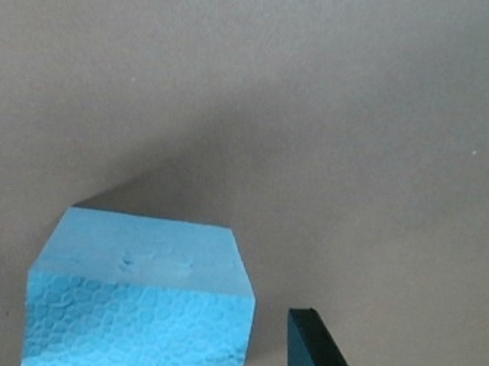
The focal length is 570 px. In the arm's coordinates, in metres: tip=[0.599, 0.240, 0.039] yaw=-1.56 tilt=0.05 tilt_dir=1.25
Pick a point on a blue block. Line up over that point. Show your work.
Blue block: at (133, 349)
Going straight down, the gripper lands at: (125, 321)
Error right in the image ≈ 0.005 m
Error up in the image ≈ 0.003 m
Image right, in the arm's axes = (cos(yaw), sin(yaw)) = (cos(-1.56), sin(-1.56)) = (0.011, -1.000)
Image up, in the arm's axes = (-sin(yaw), cos(yaw)) = (1.000, 0.011)
Move = error right · image right + error up · image up = 0.005 · (0.011, -1.000) + 0.003 · (1.000, 0.011) = (0.003, -0.005) m
New position = tip + move = (0.599, 0.240) + (0.003, -0.005) = (0.602, 0.235) m
Distance to move = √(0.003² + (-0.005)²) = 0.006 m
Lined up before the move (within 0.02 m)? 0.006 < 0.02, so yes
